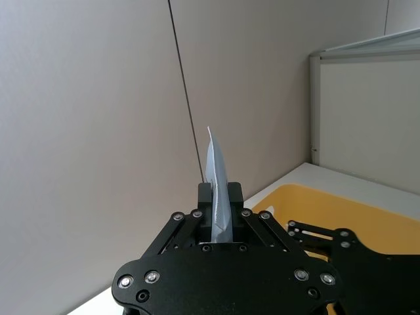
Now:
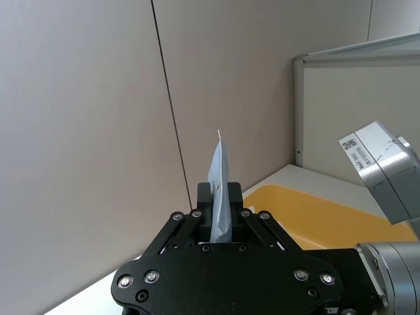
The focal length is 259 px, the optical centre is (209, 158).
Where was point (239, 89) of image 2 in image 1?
[255, 87]
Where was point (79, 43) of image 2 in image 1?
[99, 45]
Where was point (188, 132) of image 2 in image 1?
[205, 131]
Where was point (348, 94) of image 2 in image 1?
[367, 90]
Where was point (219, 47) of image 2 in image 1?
[235, 45]
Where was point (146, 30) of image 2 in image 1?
[163, 30]
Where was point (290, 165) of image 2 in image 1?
[306, 164]
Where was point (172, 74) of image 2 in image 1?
[189, 74]
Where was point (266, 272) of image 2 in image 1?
on the gripper
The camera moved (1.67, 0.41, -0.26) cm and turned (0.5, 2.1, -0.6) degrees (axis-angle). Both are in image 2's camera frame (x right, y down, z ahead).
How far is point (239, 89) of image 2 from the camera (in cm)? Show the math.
In image 1: (255, 87)
Lens distortion: small
Corrected for the turn = (255, 87) rotated by (-0.5, -2.1, 0.6) degrees = (246, 90)
Shift in x = 246 − 239 = 7 px, too small to triangulate
Estimated depth ≈ 65.9 cm
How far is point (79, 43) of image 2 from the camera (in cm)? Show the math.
In image 1: (99, 45)
Lens distortion: small
Corrected for the turn = (99, 45) rotated by (-0.5, -2.1, 0.6) degrees = (89, 45)
Shift in x = 89 − 79 = 10 px
Pixels from centre = 89 − 209 = -120 px
Depth = (focal length × move right − pixels from centre × move ahead) ÷ shift = (259 × 1.67 − (-120) × (-0.26)) ÷ 10 = (432.53 − 31.2) ÷ 10 = 401.33 ÷ 10 = 40.1 cm
